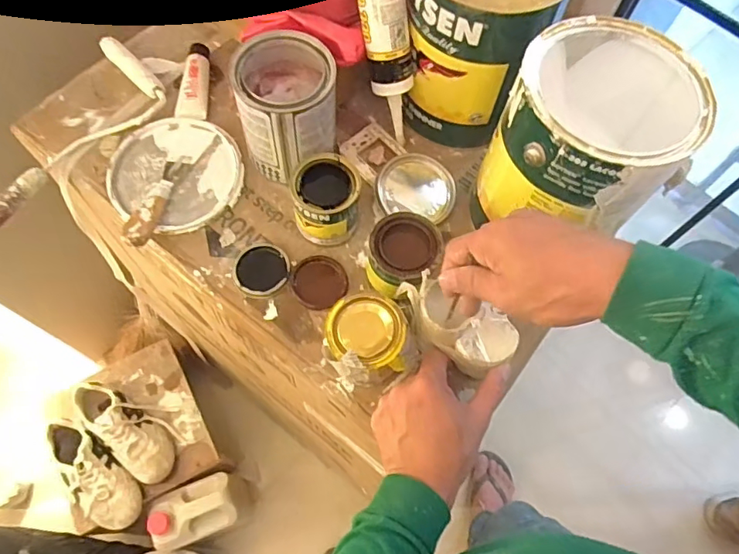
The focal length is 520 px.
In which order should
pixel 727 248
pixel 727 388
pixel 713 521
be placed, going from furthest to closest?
pixel 727 248, pixel 713 521, pixel 727 388

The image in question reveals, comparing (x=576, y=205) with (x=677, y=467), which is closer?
(x=576, y=205)

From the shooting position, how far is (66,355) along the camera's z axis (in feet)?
4.48

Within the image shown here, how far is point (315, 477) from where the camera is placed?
53.38 inches

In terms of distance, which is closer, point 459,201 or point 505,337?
point 505,337

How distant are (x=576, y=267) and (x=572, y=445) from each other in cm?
135.5

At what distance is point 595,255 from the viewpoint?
13.38 inches

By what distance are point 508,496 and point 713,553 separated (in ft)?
1.85

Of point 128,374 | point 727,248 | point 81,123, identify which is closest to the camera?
point 81,123

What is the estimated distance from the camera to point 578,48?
0.50m

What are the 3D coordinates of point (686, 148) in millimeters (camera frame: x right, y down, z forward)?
(257, -104, 425)

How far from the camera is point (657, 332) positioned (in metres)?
0.32

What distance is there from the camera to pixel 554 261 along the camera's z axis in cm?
33.4

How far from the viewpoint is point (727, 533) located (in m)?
1.27

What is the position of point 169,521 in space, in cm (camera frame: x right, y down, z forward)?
(-40.4, 49.5, 106.1)

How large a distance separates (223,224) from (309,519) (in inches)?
39.57

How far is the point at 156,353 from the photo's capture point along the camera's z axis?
119.3cm

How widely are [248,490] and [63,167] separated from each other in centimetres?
91.5

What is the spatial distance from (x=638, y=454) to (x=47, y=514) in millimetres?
1520

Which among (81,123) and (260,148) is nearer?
(260,148)

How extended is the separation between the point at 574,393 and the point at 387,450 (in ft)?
3.94

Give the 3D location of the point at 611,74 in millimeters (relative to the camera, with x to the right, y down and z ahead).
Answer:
(249, -208, 541)

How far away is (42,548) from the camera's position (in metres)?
0.96
